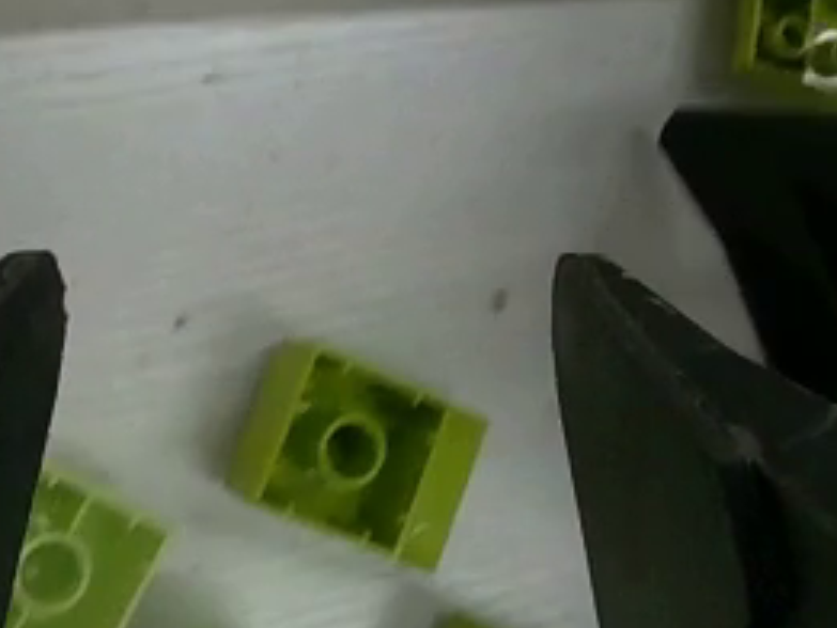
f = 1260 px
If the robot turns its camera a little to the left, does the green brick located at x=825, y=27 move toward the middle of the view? no
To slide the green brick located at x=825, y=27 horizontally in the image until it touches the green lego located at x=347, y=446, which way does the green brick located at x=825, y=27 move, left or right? left
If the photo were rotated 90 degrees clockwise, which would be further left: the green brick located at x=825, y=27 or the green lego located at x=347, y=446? the green lego
